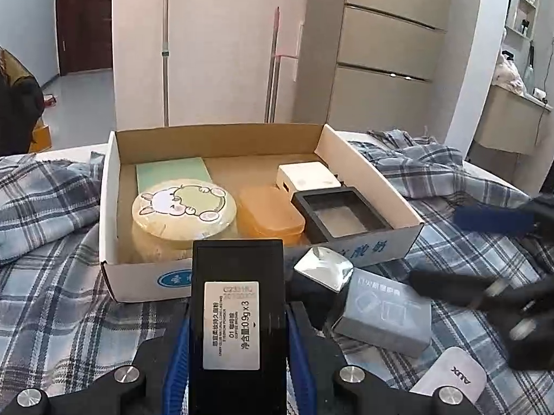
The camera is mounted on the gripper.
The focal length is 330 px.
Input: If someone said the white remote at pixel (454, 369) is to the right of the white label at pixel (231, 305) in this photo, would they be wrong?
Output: no
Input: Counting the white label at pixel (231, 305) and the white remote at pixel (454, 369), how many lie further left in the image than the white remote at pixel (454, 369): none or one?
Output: one
